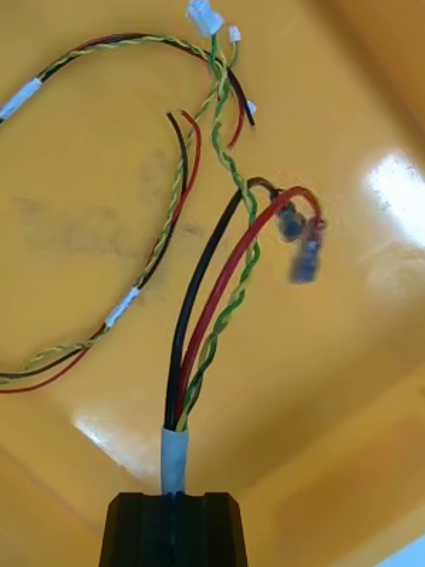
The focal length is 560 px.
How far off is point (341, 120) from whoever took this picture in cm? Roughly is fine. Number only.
25
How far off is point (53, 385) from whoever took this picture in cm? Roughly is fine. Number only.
29
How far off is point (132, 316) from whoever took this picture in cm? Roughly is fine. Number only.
27
